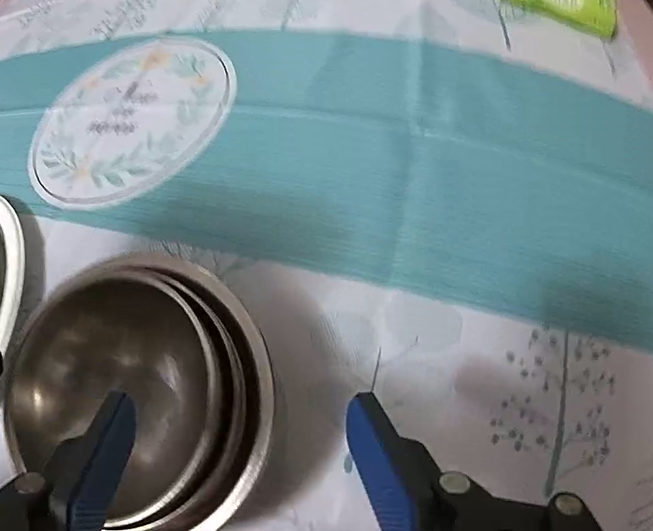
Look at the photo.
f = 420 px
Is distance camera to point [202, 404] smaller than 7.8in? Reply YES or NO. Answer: YES.
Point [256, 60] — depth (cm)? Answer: Approximately 32.2cm.
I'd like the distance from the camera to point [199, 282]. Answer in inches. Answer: Approximately 7.4in.
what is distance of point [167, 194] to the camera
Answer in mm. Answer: Approximately 271mm.
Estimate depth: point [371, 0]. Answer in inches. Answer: Approximately 13.8in.
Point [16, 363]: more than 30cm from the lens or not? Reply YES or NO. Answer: NO.
